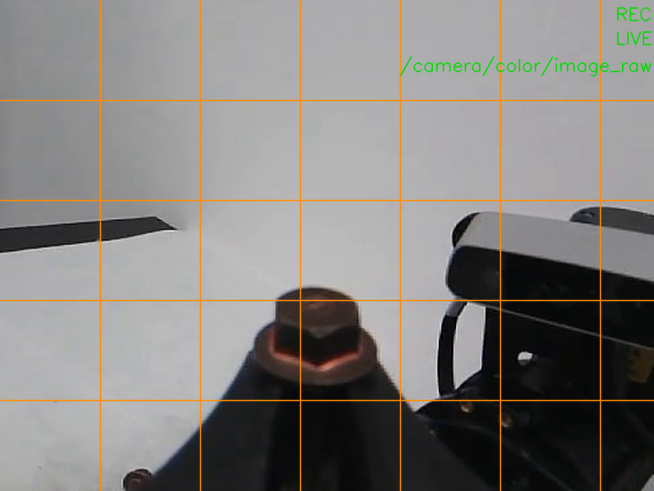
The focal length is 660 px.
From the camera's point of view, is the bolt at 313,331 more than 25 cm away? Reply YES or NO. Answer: NO.
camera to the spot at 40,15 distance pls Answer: 99.8 cm.
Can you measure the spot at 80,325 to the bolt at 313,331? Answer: 54.6 cm.
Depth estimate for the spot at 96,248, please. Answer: 77.3 cm.
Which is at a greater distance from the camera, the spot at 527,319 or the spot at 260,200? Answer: The spot at 260,200.
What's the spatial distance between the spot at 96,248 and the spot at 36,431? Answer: 35.1 cm.
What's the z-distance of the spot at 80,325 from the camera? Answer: 60.0 cm.
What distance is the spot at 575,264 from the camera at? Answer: 19.0 cm.
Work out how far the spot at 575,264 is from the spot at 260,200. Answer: 69.1 cm.
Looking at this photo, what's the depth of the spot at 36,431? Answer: 45.3 cm.
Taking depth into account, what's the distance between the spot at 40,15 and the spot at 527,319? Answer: 100.1 cm.
